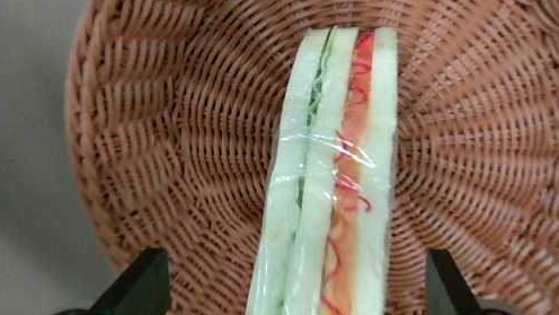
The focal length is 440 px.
Checking: how far is the sandwich at (330, 211) from my camera right now?
(A) 4.2 cm
(B) 33.9 cm
(C) 16.9 cm
(D) 8.4 cm
C
Robot, how far up or down in your own frame do you need to shift to line up with the sandwich at (330, 211)? (Unit: centimeters)
Up 1.4 cm
Which side of the fingers is the sandwich at (330, 211) on, and how far over? (Unit: centimeters)
Right 1.1 cm
